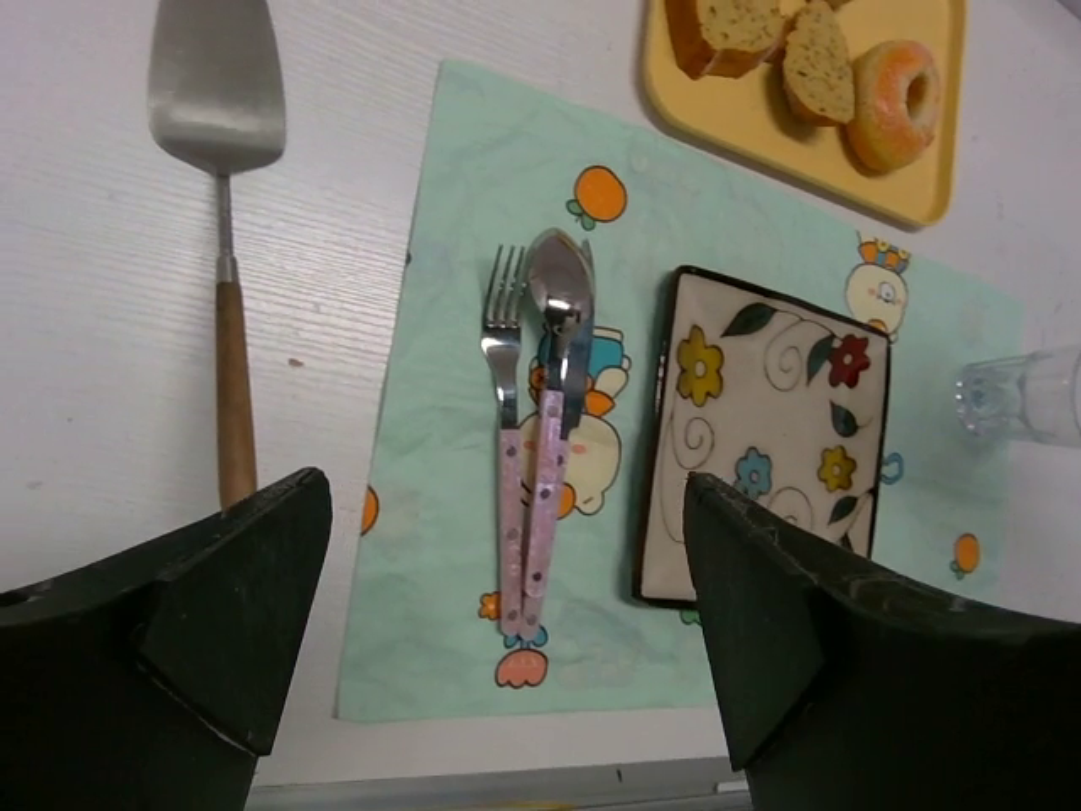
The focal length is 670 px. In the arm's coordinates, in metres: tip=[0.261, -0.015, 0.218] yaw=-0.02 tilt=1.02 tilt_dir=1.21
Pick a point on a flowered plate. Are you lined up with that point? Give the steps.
Flowered plate: pixel (760, 440)
Going straight down, the gripper lands at: (323, 462)
Gap right in the image: about 0.286 m
Gap up in the image: about 0.014 m
Image right, in the arm's axes = (cos(yaw), sin(yaw)) = (cos(-0.02), sin(-0.02)) = (1.000, -0.020)
Image up, in the arm's axes = (-sin(yaw), cos(yaw)) = (0.020, 1.000)
Move = gap right * image right + gap up * image up = 0.286 * (1.000, -0.020) + 0.014 * (0.020, 1.000) = (0.286, 0.008) m
Target = tip + move = (0.261, -0.015) + (0.286, 0.008) = (0.547, -0.007) m
Distance to move = sqrt(0.286^2 + 0.008^2) = 0.286 m
Lined up (within 0.02 m)? 0.286 >= 0.02, so no
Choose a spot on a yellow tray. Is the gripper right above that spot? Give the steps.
Yellow tray: pixel (760, 142)
Going straight down, the gripper lands at: (323, 462)
Gap right in the image: about 0.288 m
Gap up in the image: about 0.221 m
Image right, in the arm's axes = (cos(yaw), sin(yaw)) = (cos(-0.02), sin(-0.02)) = (1.000, -0.020)
Image up, in the arm's axes = (-sin(yaw), cos(yaw)) = (0.020, 1.000)
Move = gap right * image right + gap up * image up = 0.288 * (1.000, -0.020) + 0.221 * (0.020, 1.000) = (0.292, 0.215) m
Target = tip + move = (0.261, -0.015) + (0.292, 0.215) = (0.553, 0.200) m
Distance to move = sqrt(0.292^2 + 0.215^2) = 0.363 m
Lined up (within 0.02 m)? 0.363 >= 0.02, so no
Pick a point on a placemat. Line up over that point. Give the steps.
Placemat: pixel (458, 237)
Going straight down, the gripper lands at: (323, 462)
Gap right in the image: about 0.068 m
Gap up in the image: about 0.123 m
Image right, in the arm's axes = (cos(yaw), sin(yaw)) = (cos(-0.02), sin(-0.02)) = (1.000, -0.020)
Image up, in the arm's axes = (-sin(yaw), cos(yaw)) = (0.020, 1.000)
Move = gap right * image right + gap up * image up = 0.068 * (1.000, -0.020) + 0.123 * (0.020, 1.000) = (0.070, 0.122) m
Target = tip + move = (0.261, -0.015) + (0.070, 0.122) = (0.331, 0.107) m
Distance to move = sqrt(0.070^2 + 0.122^2) = 0.141 m
Lined up already (within 0.02 m)? 0.141 >= 0.02, so no
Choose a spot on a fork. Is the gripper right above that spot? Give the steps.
Fork: pixel (504, 424)
Going straight down, the gripper lands at: (323, 462)
Gap right in the image: about 0.095 m
Gap up in the image: about 0.021 m
Image right, in the arm's axes = (cos(yaw), sin(yaw)) = (cos(-0.02), sin(-0.02)) = (1.000, -0.020)
Image up, in the arm's axes = (-sin(yaw), cos(yaw)) = (0.020, 1.000)
Move = gap right * image right + gap up * image up = 0.095 * (1.000, -0.020) + 0.021 * (0.020, 1.000) = (0.095, 0.019) m
Target = tip + move = (0.261, -0.015) + (0.095, 0.019) = (0.356, 0.004) m
Distance to move = sqrt(0.095^2 + 0.019^2) = 0.097 m
Lined up (within 0.02 m)? 0.097 >= 0.02, so no
